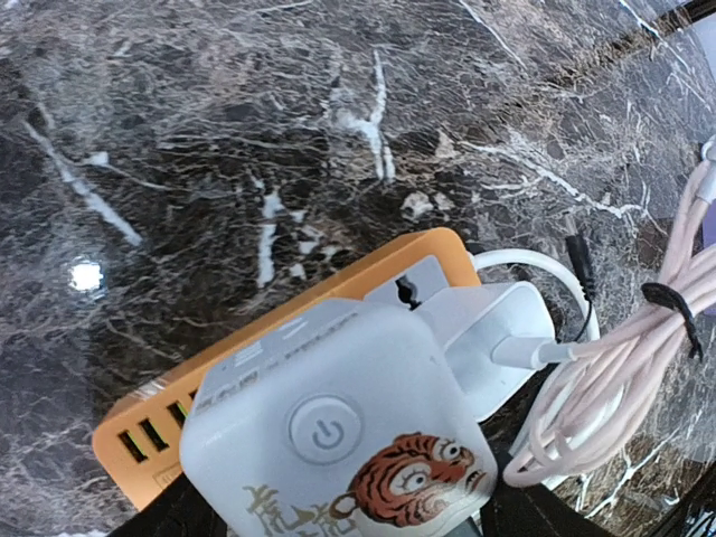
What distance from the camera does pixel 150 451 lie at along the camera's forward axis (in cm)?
11.1

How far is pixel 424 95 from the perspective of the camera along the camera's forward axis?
0.591 feet

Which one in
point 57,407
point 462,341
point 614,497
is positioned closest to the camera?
point 462,341

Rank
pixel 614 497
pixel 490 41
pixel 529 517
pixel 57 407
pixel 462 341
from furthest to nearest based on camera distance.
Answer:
pixel 614 497
pixel 490 41
pixel 57 407
pixel 462 341
pixel 529 517

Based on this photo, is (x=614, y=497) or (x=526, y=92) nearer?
(x=526, y=92)

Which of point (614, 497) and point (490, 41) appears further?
point (614, 497)

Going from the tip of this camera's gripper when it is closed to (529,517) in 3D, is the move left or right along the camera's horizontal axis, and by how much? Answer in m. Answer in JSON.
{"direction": "right", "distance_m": 0.036}

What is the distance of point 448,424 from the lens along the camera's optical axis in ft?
0.224

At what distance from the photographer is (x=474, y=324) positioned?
101 mm

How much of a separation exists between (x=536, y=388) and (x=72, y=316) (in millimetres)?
234

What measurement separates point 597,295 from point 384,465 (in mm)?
217

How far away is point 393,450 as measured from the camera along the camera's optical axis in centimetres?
6.6

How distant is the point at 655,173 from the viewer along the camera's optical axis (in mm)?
251

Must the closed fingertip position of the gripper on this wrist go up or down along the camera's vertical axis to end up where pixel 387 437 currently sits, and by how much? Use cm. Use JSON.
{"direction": "up", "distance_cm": 2.3}

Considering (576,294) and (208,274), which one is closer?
(208,274)

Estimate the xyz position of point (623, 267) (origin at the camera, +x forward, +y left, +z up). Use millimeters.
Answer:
(226, -197, 1)

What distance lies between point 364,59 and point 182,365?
16.2cm

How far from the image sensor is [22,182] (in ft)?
0.399

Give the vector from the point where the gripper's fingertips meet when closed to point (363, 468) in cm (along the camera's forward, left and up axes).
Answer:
(-2.7, 0.0, 1.7)

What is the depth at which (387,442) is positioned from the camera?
66 millimetres

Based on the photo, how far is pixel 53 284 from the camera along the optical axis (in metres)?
0.126

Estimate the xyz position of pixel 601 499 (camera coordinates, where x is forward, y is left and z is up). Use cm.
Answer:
(21.8, -19.9, -18.0)

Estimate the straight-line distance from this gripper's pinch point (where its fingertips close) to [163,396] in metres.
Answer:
0.068

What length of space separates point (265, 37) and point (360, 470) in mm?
179

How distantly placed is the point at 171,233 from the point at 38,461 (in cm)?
12.4

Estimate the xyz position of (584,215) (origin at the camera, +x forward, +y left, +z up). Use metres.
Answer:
(0.213, -0.152, 0.035)

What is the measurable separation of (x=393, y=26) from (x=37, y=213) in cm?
19.6
